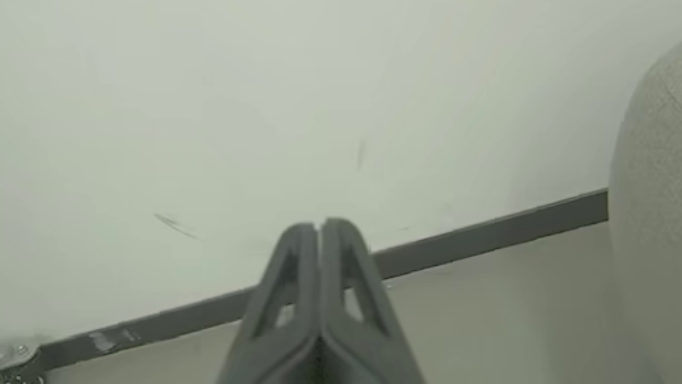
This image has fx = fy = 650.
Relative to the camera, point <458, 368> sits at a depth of 73.1 centimeters.
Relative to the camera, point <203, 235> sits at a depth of 86.4 centimeters.
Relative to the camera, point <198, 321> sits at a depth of 93.7 centimeters.
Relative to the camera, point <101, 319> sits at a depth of 94.5 centimeters.
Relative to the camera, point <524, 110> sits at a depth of 77.1 centimeters.
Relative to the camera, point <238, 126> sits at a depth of 78.2 centimeters.
